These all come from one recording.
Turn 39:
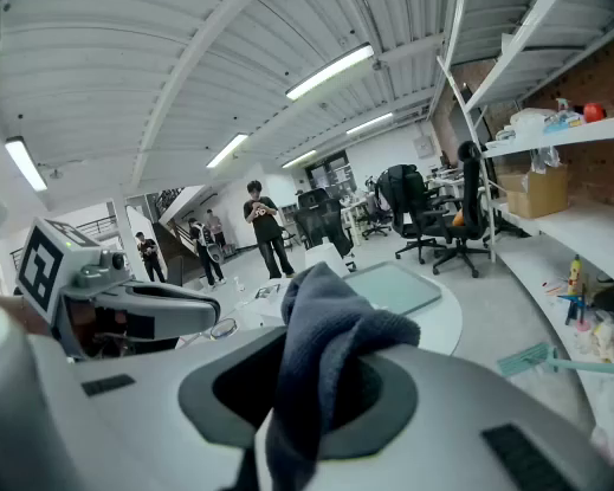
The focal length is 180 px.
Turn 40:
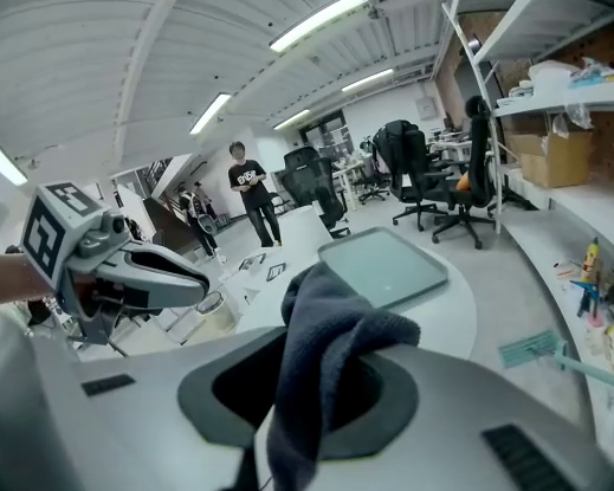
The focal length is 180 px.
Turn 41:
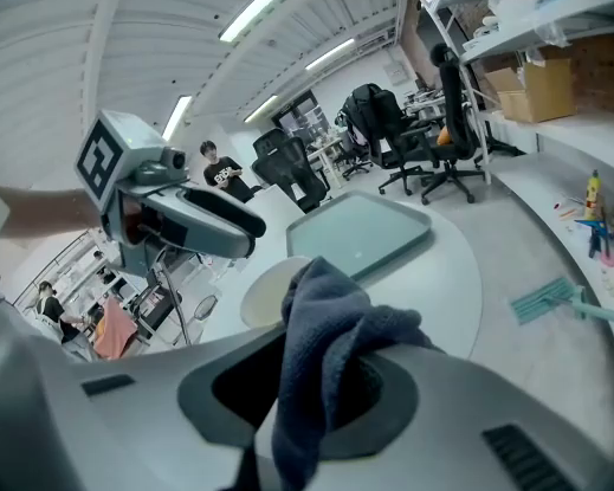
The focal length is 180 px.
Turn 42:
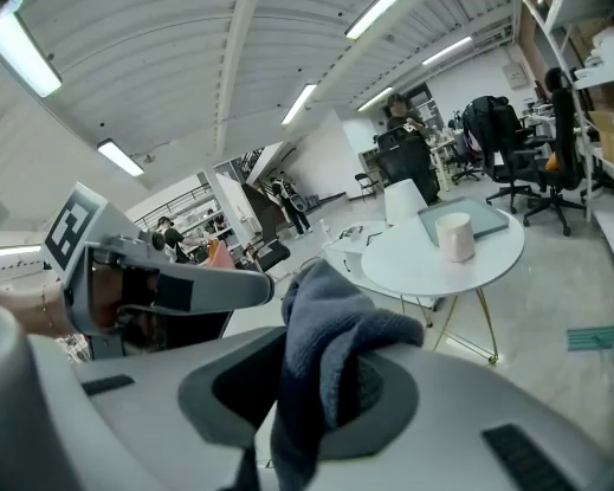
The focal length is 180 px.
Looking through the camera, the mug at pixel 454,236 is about 0.33 m away.
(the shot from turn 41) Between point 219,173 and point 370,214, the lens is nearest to point 370,214.
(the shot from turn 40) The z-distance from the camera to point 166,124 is 2.36 m.
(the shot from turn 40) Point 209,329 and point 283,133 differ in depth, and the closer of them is point 209,329.
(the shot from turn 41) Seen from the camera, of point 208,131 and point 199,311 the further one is point 208,131.
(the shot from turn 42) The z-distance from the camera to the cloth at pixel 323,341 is 0.07 m.
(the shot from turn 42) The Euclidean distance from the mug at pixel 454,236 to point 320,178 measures 5.34 m.
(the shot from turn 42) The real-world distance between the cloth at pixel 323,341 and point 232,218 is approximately 4.04 m.
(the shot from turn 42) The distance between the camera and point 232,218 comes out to 3.70 m.
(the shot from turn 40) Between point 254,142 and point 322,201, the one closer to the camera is point 322,201.
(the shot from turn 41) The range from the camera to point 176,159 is 0.15 m.
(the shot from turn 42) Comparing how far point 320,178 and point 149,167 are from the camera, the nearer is point 149,167.
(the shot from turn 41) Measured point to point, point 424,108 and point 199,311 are 4.22 m apart.
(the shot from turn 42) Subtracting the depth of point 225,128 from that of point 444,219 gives -2.40 m.
